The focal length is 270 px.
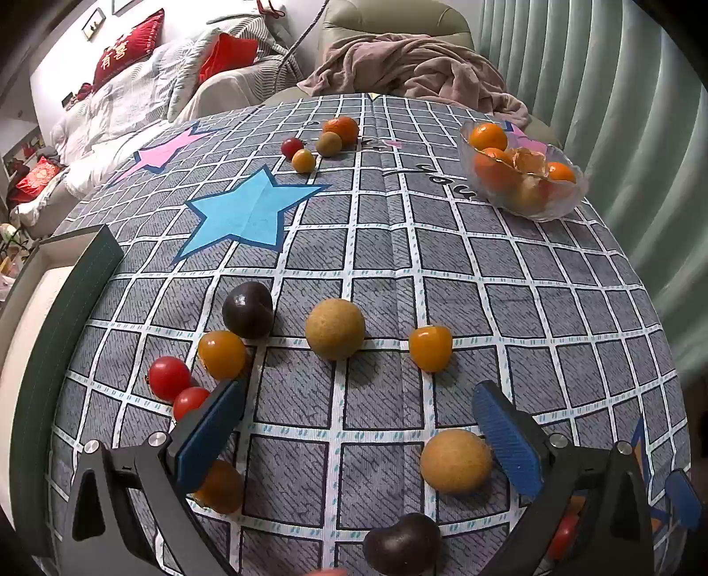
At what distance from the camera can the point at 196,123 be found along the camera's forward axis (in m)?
0.398

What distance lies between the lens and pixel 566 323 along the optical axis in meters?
0.132

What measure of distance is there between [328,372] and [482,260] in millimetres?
118

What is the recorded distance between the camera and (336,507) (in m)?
0.084

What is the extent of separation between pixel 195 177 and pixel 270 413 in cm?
26.6

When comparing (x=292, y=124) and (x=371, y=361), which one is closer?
(x=371, y=361)

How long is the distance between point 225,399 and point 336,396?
1.85 inches

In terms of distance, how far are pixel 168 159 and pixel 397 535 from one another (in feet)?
1.534

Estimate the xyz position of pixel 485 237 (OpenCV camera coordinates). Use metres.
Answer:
(0.091, -0.046, 0.175)

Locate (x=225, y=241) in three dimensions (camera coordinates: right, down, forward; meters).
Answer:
(-0.091, -0.042, 0.171)

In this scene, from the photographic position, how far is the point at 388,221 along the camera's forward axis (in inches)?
7.10

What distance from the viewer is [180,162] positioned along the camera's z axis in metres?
0.273

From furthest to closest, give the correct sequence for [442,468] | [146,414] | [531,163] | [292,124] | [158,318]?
[292,124]
[531,163]
[158,318]
[146,414]
[442,468]

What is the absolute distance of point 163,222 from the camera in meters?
0.191

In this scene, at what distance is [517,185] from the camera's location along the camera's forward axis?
16.7 cm

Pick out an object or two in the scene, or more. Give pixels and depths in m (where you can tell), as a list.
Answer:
- grey checked tablecloth (398,266): 0.155 m
- dark green box (67,284)
- dark plum (402,543)
- tan round fruit (335,328): 0.109 m

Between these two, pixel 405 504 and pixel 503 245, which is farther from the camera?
pixel 503 245

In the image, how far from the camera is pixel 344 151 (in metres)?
0.251
